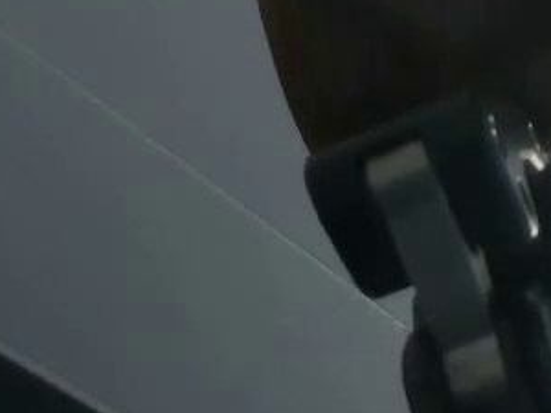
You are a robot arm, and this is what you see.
> Is the distance from the camera to the surface at (79, 390) smaller than the distance from the camera to the surface at (133, 65)?
no
> What's the distance to the surface at (90, 274) from the camera position, in metres?
1.58 meters from the camera.
> How far is it from the surface at (48, 301) over to the surface at (149, 267), in metres?
About 0.15 meters apart.
> the depth at the surface at (180, 212), in metres?
Maybe 1.52 meters.
